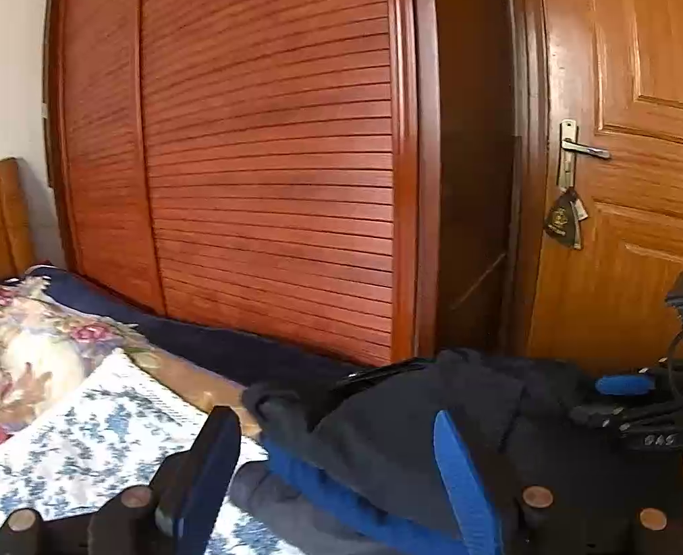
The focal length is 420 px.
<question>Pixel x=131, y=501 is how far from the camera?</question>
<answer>Approx. 71 mm</answer>
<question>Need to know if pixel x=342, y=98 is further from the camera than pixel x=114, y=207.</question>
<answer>No</answer>
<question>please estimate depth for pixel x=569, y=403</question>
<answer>Approx. 299 mm</answer>
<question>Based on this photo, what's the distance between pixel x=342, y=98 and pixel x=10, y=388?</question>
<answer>Approx. 849 mm</answer>
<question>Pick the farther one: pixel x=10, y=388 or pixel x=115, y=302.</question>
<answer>Pixel x=115, y=302</answer>
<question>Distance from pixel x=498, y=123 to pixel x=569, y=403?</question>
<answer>Approx. 624 mm</answer>
